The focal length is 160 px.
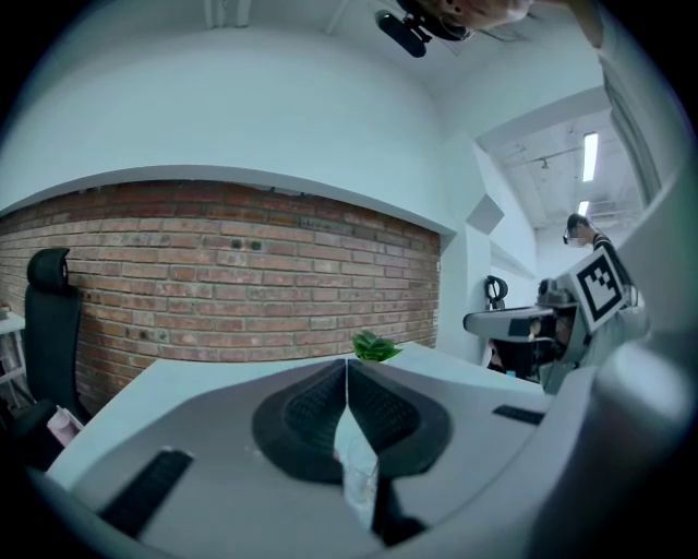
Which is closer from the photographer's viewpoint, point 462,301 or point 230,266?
point 230,266

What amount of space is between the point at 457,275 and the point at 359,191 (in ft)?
2.52

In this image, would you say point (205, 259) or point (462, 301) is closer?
point (205, 259)

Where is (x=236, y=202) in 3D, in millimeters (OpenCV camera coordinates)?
(-419, -285, 512)

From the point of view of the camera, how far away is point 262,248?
561mm

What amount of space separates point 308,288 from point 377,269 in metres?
0.34

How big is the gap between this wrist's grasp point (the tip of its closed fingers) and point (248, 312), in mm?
566

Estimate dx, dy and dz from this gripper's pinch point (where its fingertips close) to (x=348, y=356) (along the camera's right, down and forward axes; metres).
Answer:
(-0.008, 0.285, 0.566)

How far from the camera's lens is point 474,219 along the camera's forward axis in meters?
0.86

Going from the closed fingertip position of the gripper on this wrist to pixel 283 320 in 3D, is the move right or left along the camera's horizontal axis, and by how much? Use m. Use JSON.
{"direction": "left", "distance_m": 0.256}

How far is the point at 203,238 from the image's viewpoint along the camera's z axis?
0.47 metres

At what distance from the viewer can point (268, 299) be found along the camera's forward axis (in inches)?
22.36

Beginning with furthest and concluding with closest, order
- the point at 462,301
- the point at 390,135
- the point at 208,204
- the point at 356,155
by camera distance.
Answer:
1. the point at 462,301
2. the point at 390,135
3. the point at 356,155
4. the point at 208,204

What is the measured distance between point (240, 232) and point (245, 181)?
0.18 meters

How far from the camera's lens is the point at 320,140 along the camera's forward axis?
1.696ft

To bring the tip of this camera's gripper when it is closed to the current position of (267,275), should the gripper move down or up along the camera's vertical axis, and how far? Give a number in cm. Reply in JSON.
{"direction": "up", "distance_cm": 6.5}

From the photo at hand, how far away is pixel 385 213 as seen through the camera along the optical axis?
0.75 m

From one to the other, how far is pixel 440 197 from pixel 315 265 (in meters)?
0.81

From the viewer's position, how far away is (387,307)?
2.640 ft

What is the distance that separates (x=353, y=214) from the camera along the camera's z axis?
72.9 centimetres

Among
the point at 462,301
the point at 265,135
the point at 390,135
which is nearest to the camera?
the point at 265,135

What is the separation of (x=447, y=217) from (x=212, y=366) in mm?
1327

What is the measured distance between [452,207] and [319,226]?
837mm

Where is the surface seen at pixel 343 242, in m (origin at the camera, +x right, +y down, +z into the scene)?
(-0.024, -0.156, 0.703)

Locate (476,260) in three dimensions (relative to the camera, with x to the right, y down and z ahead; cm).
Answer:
(80.6, -11.6, 88.6)

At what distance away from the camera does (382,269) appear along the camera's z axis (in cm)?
79.3

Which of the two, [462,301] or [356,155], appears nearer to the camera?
[356,155]
